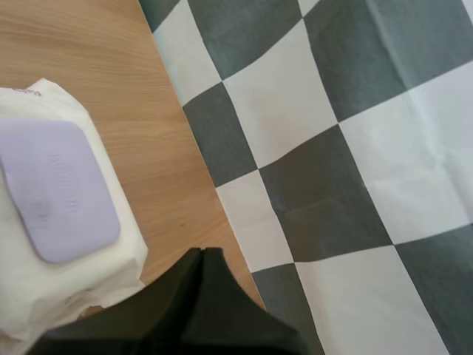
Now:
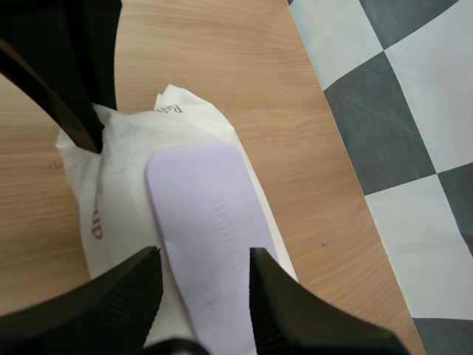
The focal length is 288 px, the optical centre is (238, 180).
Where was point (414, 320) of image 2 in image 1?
[252, 274]
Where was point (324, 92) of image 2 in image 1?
[182, 107]
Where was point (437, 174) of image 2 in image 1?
[258, 169]
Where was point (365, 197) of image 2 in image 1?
[216, 189]
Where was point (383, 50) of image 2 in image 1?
[222, 81]
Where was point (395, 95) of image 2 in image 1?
[230, 114]
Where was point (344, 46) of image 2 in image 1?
[195, 74]
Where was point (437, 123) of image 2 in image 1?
[256, 135]
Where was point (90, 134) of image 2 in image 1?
out of view
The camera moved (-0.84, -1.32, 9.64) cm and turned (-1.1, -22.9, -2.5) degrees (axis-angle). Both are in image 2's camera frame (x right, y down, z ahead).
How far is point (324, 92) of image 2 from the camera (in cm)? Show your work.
In image 1: (182, 107)
Lens distortion: small
With the camera's turn undone = (182, 107) rotated by (1.1, 22.9, 2.5) degrees = (302, 101)
Disparity in x = 302 - 324 = -22 px
Pixels from centre = 302 - 238 = 64 px
Depth = (focal length * move right - pixels from centre * move ahead) / disparity = (288 * (-0.84) - 64 * 9.64) / (-22) = (-241.92 - 616.96) / (-22) = -858.88 / (-22) = 39.0 cm
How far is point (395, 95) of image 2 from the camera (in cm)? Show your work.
In image 1: (230, 114)
Lens distortion: small
With the camera's turn undone = (230, 114) rotated by (1.1, 22.9, 2.5) degrees = (354, 105)
Disparity in x = 354 - 395 = -41 px
Pixels from centre = 354 - 238 = 116 px
Depth = (focal length * move right - pixels from centre * move ahead) / disparity = (288 * (-0.84) - 116 * 9.64) / (-41) = (-241.92 - 1118.24) / (-41) = -1360.16 / (-41) = 33.2 cm
